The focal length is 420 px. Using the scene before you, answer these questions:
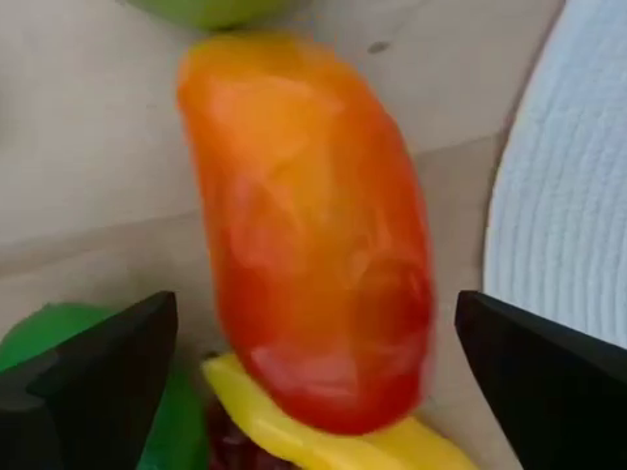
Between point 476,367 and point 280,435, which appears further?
point 280,435

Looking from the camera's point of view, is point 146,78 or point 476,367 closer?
point 476,367

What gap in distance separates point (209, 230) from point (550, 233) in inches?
4.76

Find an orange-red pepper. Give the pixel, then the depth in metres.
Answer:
(310,235), 0.095 metres

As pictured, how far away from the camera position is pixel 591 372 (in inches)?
2.71

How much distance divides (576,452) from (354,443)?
88 mm

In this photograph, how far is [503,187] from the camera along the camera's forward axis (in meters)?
0.151

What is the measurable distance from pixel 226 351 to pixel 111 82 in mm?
107

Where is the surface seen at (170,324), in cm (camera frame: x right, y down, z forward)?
(-3.5, 2.2, 10.1)

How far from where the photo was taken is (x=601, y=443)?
6.8 centimetres

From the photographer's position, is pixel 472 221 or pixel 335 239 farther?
pixel 472 221

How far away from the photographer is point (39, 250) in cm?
14.8

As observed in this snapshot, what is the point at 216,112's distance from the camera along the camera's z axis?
97mm

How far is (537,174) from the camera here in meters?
0.151

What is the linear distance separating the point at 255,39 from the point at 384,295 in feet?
0.233

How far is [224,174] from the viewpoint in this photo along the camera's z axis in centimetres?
9.9

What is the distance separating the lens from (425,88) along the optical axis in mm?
142

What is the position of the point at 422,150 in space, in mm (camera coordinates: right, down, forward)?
(37, -29, 148)
